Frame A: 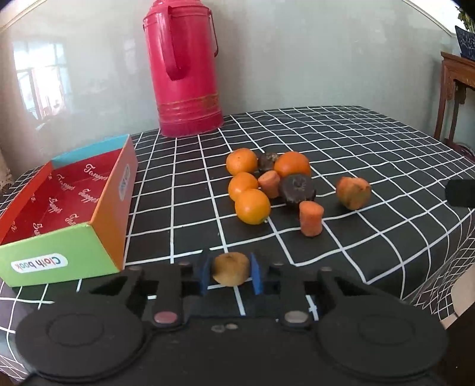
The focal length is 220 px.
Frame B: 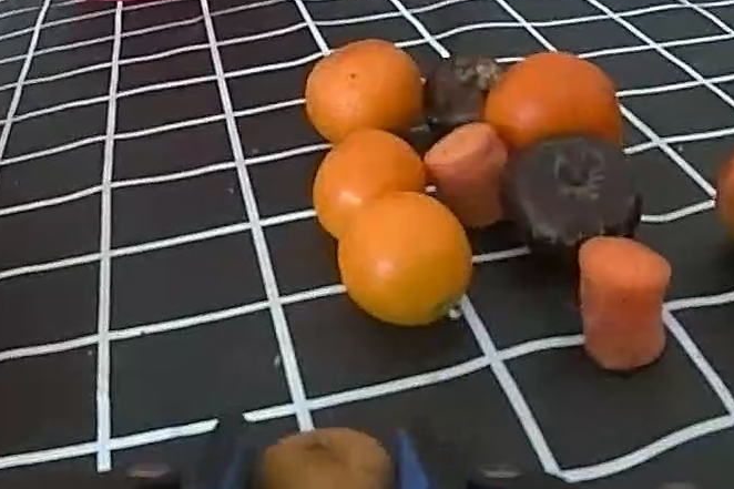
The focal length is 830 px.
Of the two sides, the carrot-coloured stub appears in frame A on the right.
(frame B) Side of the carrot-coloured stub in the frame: right.
